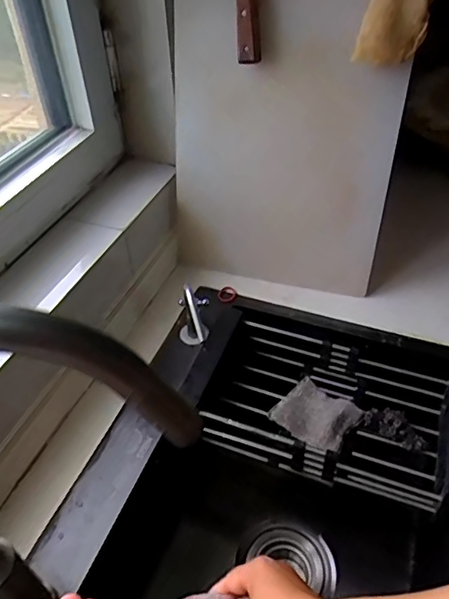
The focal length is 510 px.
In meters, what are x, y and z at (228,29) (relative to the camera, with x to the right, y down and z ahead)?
(0.005, -0.362, 0.668)

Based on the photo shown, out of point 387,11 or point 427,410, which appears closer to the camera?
point 387,11

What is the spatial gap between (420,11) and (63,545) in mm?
729

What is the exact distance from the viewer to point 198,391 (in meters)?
0.709

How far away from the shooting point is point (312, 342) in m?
0.801

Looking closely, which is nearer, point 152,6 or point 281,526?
point 152,6

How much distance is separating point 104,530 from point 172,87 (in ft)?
2.034

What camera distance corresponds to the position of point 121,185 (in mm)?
882

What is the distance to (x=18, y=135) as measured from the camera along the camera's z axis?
833mm

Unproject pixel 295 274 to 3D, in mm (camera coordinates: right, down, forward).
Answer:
(120, -44, 863)

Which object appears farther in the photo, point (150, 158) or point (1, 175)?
point (150, 158)

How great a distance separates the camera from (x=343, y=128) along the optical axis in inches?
26.94

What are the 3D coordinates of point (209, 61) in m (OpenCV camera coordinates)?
(-0.022, -0.339, 0.712)

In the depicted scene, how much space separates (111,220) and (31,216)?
128 millimetres

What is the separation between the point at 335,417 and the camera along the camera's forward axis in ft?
2.444

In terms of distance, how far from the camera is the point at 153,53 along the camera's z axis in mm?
754

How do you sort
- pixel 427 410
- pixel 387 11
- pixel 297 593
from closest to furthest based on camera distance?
pixel 297 593 < pixel 387 11 < pixel 427 410

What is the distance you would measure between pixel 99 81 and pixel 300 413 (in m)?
0.596

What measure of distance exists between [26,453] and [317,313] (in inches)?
18.37

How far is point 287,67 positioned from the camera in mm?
665

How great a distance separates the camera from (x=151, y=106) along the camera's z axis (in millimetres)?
806

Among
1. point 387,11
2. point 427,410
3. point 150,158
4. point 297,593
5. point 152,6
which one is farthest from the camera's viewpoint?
point 150,158
